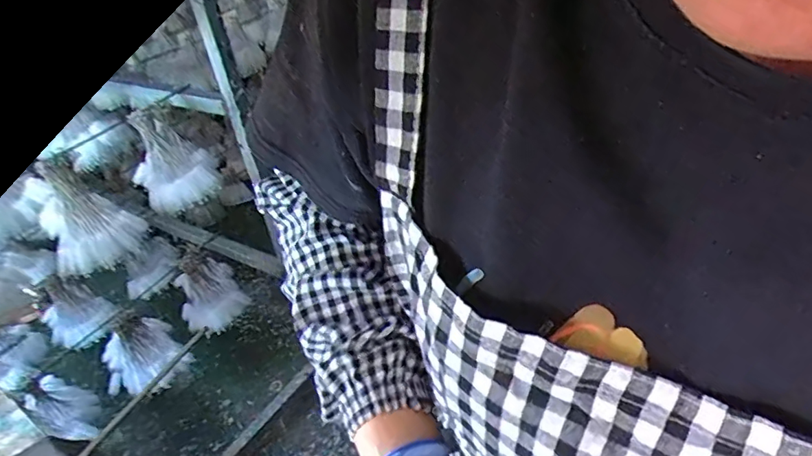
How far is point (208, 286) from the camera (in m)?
1.281
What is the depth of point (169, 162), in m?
0.948
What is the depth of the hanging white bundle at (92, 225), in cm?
89.5
